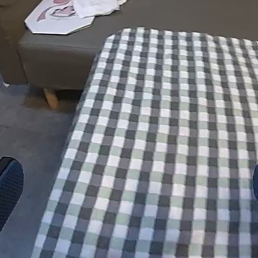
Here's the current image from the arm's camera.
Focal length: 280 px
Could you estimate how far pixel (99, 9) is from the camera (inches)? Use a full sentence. The distance between the lens and pixel (99, 9) is 29.7 inches.
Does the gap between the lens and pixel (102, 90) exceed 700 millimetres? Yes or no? No.
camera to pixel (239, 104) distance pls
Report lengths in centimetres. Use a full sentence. The camera sees pixel (239, 104) at a depth of 27.8 centimetres.
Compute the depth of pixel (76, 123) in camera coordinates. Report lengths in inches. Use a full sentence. From the lens, pixel (76, 123) is about 10.3 inches away.
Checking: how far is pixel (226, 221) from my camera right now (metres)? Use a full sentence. Seen from the camera, pixel (226, 221) lies at a depth of 0.201 metres.
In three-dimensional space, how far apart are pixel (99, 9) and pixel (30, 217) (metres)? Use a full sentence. The segment joining pixel (99, 9) and pixel (30, 217) has a length of 0.622 metres.
